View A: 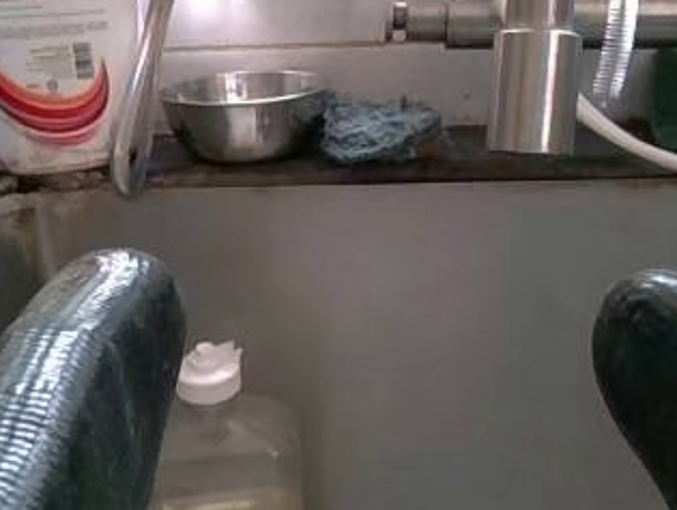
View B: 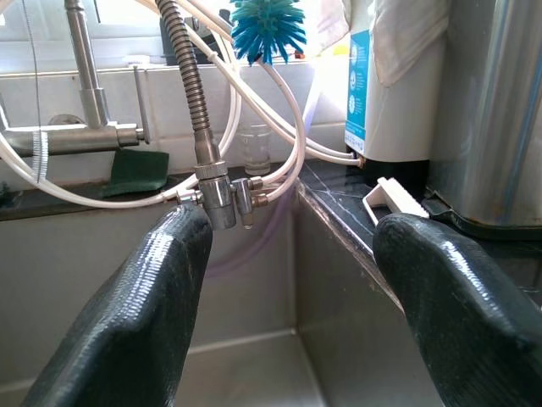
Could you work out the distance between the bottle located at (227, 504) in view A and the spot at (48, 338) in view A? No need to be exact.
341 mm
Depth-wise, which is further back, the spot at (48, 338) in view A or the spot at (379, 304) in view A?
the spot at (379, 304) in view A
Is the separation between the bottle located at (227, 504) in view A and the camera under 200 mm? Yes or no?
no
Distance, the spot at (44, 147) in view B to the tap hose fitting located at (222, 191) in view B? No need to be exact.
183 mm
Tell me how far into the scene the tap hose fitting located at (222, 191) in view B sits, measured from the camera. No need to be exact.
254 mm
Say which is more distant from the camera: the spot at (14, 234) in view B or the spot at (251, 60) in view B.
the spot at (14, 234) in view B
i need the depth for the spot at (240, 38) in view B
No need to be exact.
245 mm
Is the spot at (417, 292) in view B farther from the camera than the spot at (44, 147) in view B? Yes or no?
no
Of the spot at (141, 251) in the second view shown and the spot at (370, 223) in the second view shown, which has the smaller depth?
the spot at (141, 251) in the second view shown
